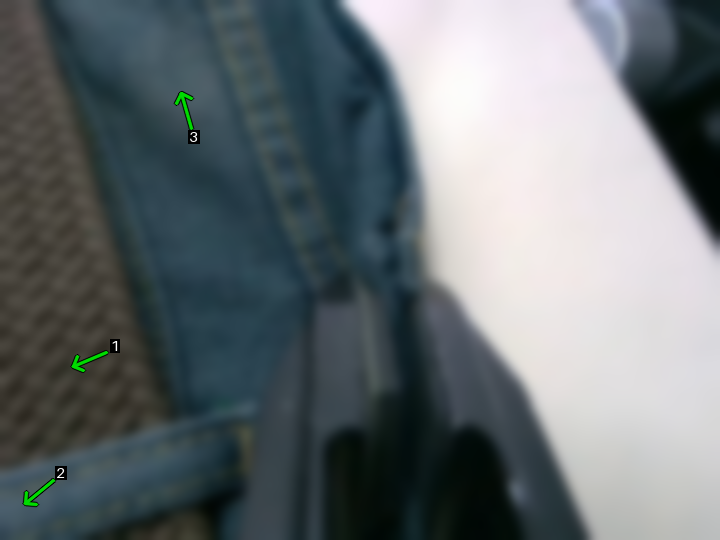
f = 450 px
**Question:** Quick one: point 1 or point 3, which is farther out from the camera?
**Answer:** point 3

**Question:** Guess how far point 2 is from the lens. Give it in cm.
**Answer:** 6.7

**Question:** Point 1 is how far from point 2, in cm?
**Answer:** 2.3

